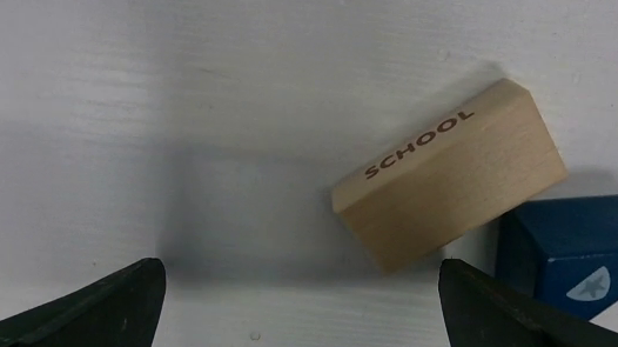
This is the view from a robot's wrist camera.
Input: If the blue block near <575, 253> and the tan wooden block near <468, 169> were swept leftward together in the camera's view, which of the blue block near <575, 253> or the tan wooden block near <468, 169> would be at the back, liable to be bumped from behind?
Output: the blue block
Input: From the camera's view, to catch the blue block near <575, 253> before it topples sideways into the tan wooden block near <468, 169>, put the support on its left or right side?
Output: left
